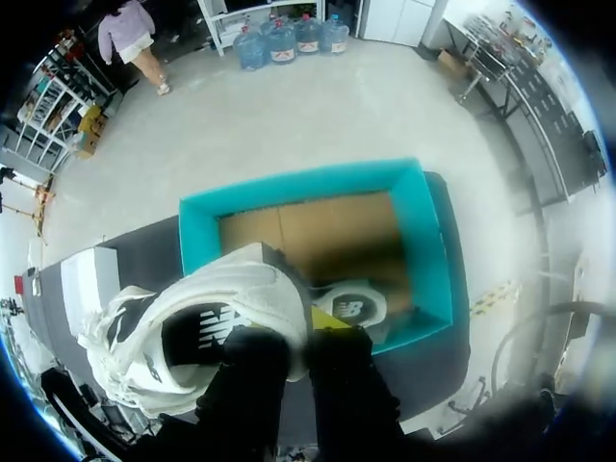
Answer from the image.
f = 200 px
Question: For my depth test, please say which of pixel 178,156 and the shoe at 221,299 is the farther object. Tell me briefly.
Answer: Comparing the shoe at 221,299 and pixel 178,156, the more distant object is pixel 178,156.

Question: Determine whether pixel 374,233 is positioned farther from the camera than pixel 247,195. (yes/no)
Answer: Yes

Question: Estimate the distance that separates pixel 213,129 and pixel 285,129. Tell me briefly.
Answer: The distance from pixel 213,129 to pixel 285,129 is 0.60 meters.

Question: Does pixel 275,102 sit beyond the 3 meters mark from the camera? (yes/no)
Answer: No

